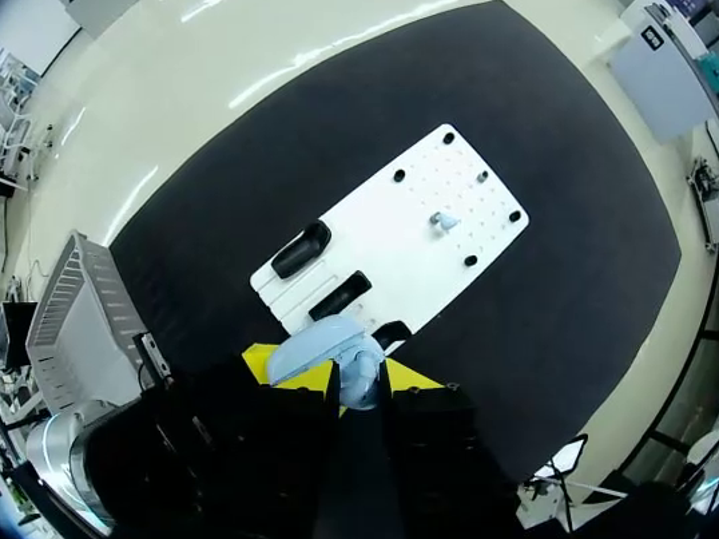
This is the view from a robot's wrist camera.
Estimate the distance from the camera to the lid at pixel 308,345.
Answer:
about 10.8 centimetres
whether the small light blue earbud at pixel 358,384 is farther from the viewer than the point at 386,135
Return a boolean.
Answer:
false
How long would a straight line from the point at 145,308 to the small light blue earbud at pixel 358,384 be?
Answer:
about 34.1 centimetres
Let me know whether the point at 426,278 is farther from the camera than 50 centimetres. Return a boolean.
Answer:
false
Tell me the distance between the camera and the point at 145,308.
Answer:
about 29.4 centimetres
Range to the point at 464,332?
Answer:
about 29.0 centimetres
